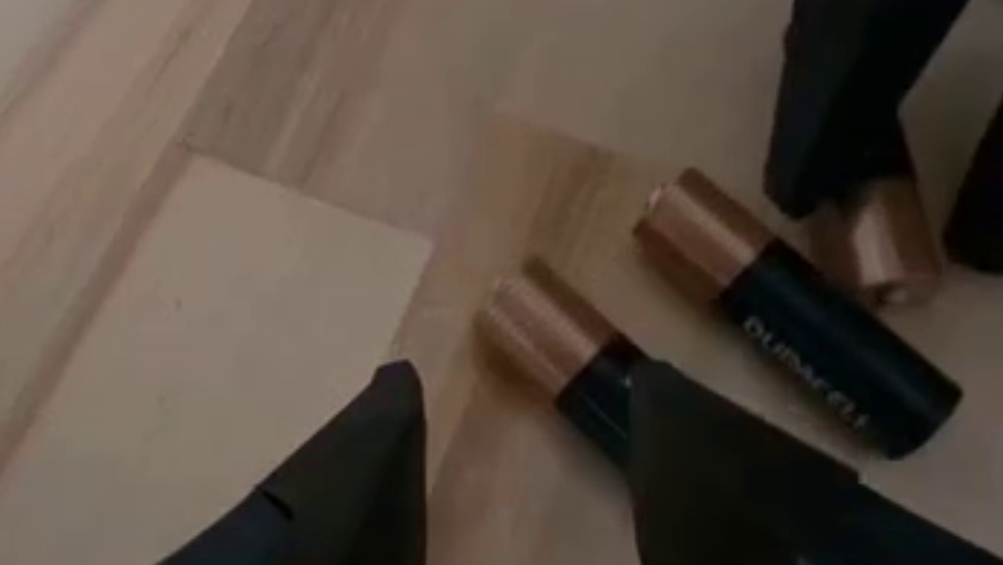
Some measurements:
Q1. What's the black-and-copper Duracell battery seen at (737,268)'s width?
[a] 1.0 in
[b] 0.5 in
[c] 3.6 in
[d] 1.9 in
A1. [b]

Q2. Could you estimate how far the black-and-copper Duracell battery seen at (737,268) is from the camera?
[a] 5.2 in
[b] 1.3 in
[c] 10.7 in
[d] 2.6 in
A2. [a]

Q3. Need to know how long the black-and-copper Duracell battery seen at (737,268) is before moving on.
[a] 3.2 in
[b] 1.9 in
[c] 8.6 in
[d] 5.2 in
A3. [b]

